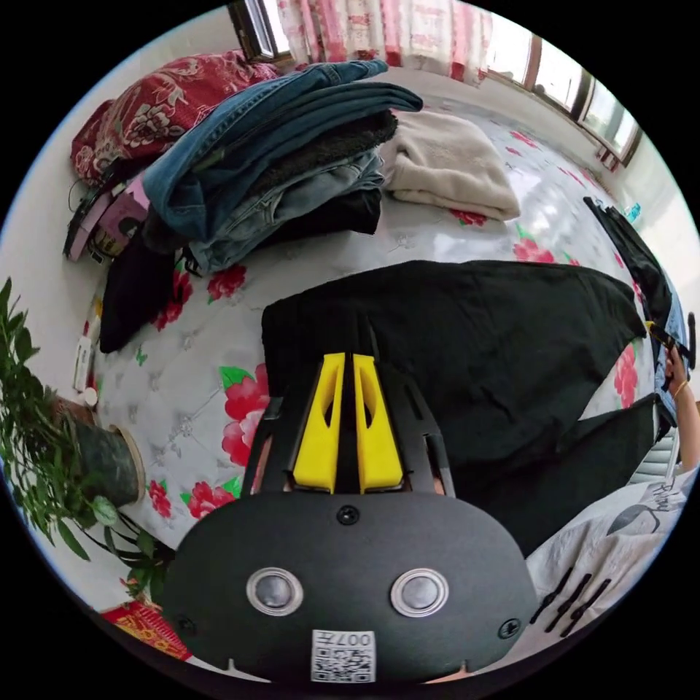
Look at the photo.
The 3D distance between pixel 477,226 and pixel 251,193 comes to 37.3 cm.
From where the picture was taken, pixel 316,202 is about 20.0 cm away.
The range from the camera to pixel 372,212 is 22.5 cm.
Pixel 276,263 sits 29.2 cm from the camera.
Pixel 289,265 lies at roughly 28.9 cm from the camera.
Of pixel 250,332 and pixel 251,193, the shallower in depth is pixel 251,193.
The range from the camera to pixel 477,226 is 29.5 cm.
